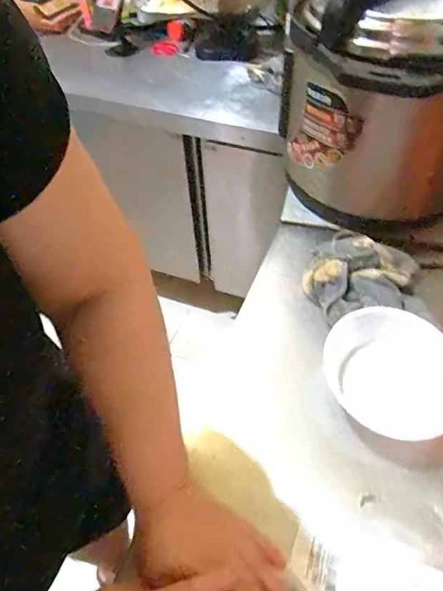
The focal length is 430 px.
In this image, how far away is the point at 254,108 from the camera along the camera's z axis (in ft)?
3.154

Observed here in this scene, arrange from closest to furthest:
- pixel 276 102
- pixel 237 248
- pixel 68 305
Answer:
1. pixel 68 305
2. pixel 276 102
3. pixel 237 248

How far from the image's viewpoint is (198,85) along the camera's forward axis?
1020 mm

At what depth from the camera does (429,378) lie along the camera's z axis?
0.505 meters

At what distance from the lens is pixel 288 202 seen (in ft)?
2.515

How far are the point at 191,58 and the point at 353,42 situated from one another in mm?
747

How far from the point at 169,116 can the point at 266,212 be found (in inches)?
12.94

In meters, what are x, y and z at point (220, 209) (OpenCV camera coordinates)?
(-0.001, -0.243, 1.200)

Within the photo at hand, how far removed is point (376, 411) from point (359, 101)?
380 millimetres

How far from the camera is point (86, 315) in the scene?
34.1 cm

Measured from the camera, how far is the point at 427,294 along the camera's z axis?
64.4 centimetres

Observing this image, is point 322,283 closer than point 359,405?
No

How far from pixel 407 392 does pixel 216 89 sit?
85.0cm

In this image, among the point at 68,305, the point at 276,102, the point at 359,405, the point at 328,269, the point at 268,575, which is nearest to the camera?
the point at 68,305

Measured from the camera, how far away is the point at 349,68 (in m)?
0.499

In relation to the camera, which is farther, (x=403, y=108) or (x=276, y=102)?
(x=276, y=102)

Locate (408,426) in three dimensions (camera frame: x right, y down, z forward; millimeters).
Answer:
(204, 141, 470)

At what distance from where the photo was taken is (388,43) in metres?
0.487

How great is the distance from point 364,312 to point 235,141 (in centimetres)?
55.9

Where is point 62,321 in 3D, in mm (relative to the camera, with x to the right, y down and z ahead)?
(-120, 18, 342)

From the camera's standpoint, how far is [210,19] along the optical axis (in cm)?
111.1

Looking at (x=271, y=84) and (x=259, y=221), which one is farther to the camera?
(x=259, y=221)

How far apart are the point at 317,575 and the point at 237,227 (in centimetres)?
91.1
